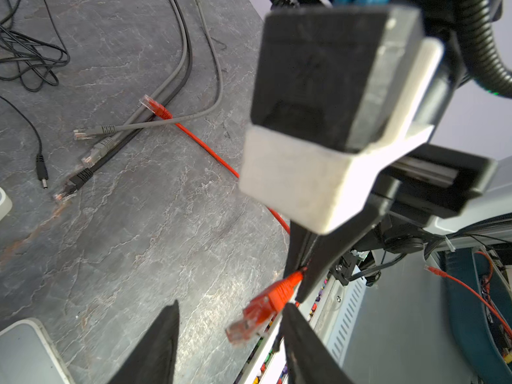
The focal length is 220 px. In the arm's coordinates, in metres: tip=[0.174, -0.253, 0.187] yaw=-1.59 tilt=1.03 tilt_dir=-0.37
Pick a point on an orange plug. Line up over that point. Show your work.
Orange plug: at (264, 306)
Where the gripper would land: (139, 315)
Error right in the picture ≈ 0.022 m
Error up in the picture ≈ 0.005 m
Picture right, in the arm's axes = (cos(yaw), sin(yaw)) = (cos(-1.59), sin(-1.59)) = (-0.019, -1.000)
Picture up, in the arm's axes = (-sin(yaw), cos(yaw)) = (1.000, -0.019)
Move = error right × picture right + error up × picture up = 0.022 × (-0.019, -1.000) + 0.005 × (1.000, -0.019) = (0.005, -0.022) m
Goal = tip + move = (0.174, -0.253) + (0.005, -0.022) = (0.179, -0.275) m
Distance to move = √(0.005² + (-0.022)²) = 0.023 m
Lined up already (within 0.02 m)? 0.023 ≥ 0.02, so no
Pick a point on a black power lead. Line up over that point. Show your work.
Black power lead: at (19, 44)
Where the gripper would land: (139, 315)
Error right in the picture ≈ -0.180 m
Error up in the picture ≈ 0.262 m
Picture right, in the arm's axes = (cos(yaw), sin(yaw)) = (cos(-1.59), sin(-1.59)) = (-0.019, -1.000)
Picture up, in the arm's axes = (-sin(yaw), cos(yaw)) = (1.000, -0.019)
Move = error right × picture right + error up × picture up = -0.180 × (-0.019, -1.000) + 0.262 × (1.000, -0.019) = (0.265, 0.175) m
Goal = tip + move = (0.174, -0.253) + (0.265, 0.175) = (0.439, -0.078) m
Distance to move = √(0.265² + 0.175²) = 0.318 m
Lined up already (within 0.02 m)? 0.318 ≥ 0.02, so no
